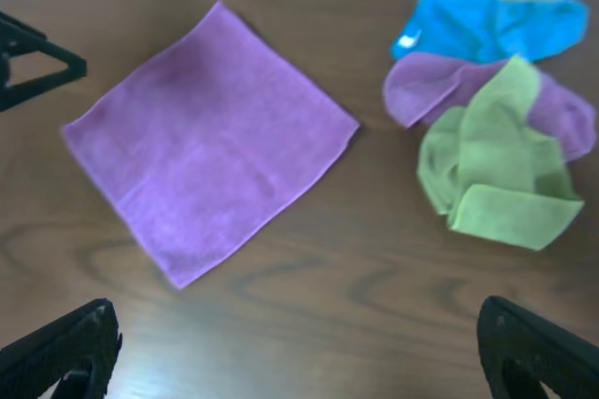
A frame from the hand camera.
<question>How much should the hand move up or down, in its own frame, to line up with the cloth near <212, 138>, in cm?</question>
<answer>7.2 centimetres down</answer>
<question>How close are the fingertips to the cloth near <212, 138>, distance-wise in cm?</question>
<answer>42.8 centimetres</answer>
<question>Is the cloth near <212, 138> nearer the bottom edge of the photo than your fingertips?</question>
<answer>no</answer>
